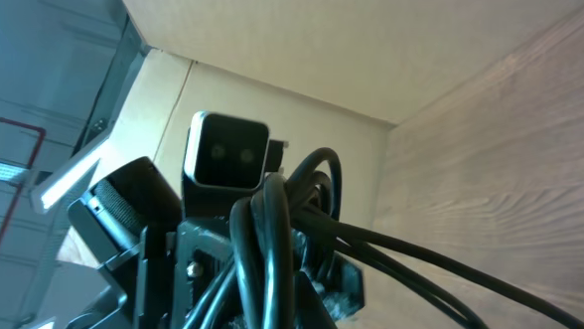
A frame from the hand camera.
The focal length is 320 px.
farther from lens, the surface at x=412, y=69 or the surface at x=457, y=37: surface at x=412, y=69
the surface at x=509, y=20 depth (millimetres): 496
nearest pick (the surface at x=221, y=228, the surface at x=43, y=250): surface at x=221, y=228
